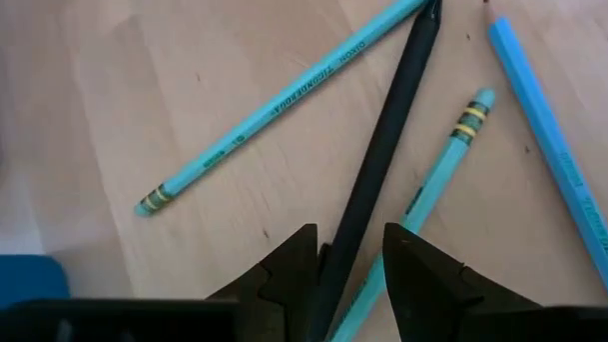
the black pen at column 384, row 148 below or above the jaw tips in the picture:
above
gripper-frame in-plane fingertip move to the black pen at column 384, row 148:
right: 1.3 cm, up: 2.6 cm
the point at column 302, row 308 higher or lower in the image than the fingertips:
lower
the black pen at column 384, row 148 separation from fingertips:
3.6 cm
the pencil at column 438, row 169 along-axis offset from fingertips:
1.4 cm
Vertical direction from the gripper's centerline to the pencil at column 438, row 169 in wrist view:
up
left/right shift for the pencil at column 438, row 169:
right: 3.2 cm
